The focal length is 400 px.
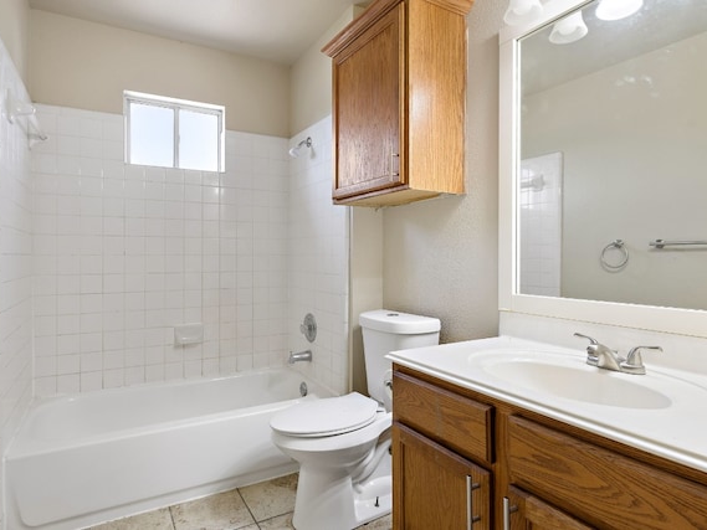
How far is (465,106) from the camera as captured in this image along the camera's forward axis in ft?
5.62

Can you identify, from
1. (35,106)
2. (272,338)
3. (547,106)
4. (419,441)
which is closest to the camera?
(419,441)

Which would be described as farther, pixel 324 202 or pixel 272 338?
pixel 272 338

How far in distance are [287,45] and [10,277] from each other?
6.91 ft

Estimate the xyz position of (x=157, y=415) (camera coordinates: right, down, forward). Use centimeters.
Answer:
(-125, 96, 250)

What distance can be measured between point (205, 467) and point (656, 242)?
2.08 metres

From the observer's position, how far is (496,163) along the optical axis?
1617 millimetres

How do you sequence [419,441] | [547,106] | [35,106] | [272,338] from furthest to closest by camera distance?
[272,338]
[35,106]
[547,106]
[419,441]

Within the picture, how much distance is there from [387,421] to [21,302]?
1.91 m

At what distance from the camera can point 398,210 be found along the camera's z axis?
2176mm

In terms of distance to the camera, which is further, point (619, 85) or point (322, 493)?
point (322, 493)

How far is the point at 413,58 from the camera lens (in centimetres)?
158

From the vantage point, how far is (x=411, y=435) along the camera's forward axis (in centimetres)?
123

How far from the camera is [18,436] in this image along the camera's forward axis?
5.87 ft

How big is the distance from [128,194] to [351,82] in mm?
1590

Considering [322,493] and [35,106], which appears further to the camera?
[35,106]

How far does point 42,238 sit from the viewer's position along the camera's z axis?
2261mm

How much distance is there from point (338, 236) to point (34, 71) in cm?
199

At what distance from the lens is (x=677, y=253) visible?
1161 millimetres

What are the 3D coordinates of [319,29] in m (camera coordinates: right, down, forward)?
(-0.21, -1.46, 2.47)

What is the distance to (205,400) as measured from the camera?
2.66 metres

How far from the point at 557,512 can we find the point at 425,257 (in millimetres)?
1267

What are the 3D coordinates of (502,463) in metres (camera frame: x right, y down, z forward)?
(0.35, 0.47, 0.96)
